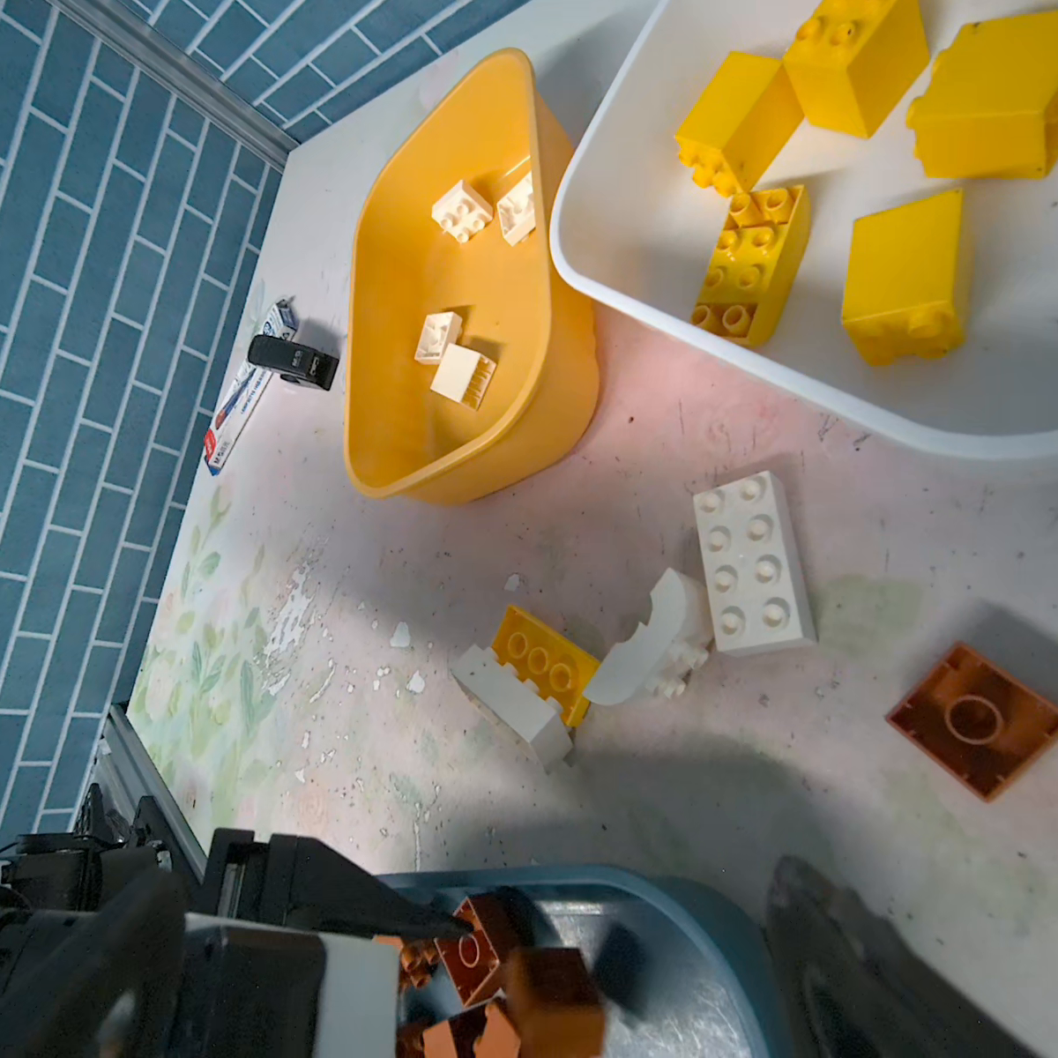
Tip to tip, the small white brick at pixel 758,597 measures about 6 cm.
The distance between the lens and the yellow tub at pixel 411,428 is 42 cm.
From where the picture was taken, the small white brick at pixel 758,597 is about 23 cm away.
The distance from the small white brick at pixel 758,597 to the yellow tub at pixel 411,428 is 26 cm.
